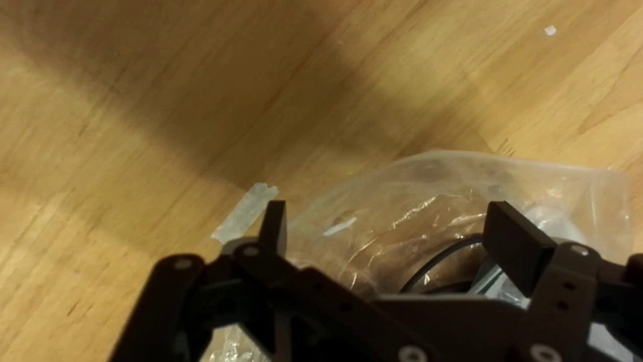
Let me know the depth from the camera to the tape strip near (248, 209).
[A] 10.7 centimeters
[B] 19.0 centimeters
B
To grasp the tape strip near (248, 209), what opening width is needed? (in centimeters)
1.3 centimeters
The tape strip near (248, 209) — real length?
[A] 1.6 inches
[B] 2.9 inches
A
